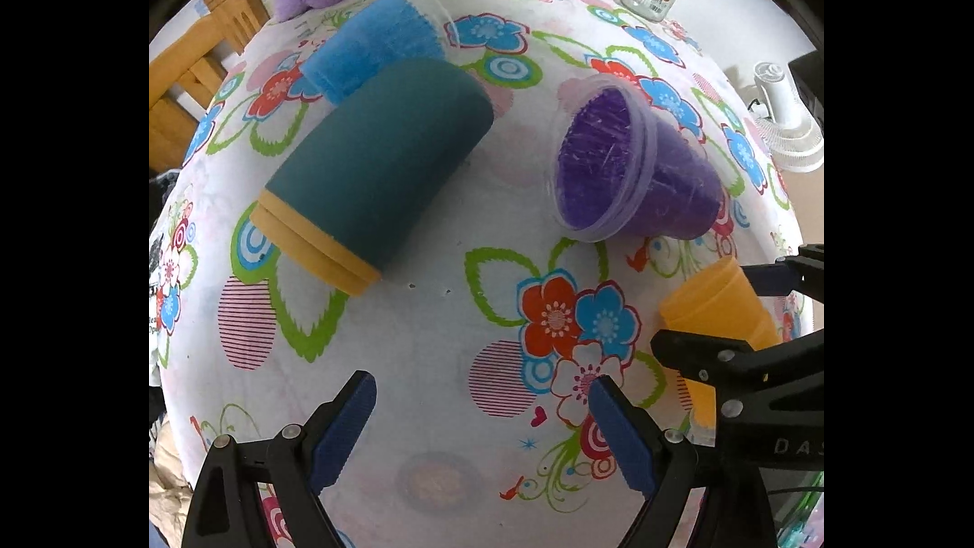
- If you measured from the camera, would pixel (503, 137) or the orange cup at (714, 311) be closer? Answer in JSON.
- {"result": "orange cup at (714, 311)"}
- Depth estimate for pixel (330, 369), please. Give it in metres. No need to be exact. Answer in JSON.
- {"result_m": 0.12}
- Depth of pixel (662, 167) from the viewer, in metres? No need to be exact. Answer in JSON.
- {"result_m": 0.08}
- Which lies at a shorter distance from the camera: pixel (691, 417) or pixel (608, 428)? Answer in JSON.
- {"result": "pixel (608, 428)"}
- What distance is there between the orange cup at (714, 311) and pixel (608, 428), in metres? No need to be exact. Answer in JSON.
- {"result_m": 0.07}
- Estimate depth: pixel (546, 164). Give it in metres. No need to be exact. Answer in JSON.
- {"result_m": 0.15}
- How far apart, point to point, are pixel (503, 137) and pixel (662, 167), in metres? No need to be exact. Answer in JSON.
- {"result_m": 0.10}
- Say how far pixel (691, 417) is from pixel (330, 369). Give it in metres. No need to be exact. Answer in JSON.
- {"result_m": 0.22}
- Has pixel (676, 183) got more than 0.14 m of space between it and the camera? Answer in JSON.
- {"result": false}
